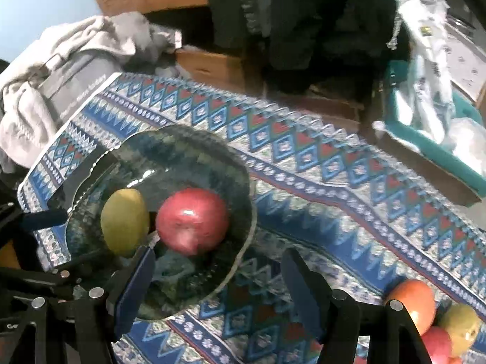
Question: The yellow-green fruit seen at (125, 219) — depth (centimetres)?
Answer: 22.5 cm

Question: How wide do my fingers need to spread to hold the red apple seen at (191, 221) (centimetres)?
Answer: 7.2 cm

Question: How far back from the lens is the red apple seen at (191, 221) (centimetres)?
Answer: 19.8 cm

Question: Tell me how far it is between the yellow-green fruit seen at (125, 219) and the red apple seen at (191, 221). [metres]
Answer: 0.083 m

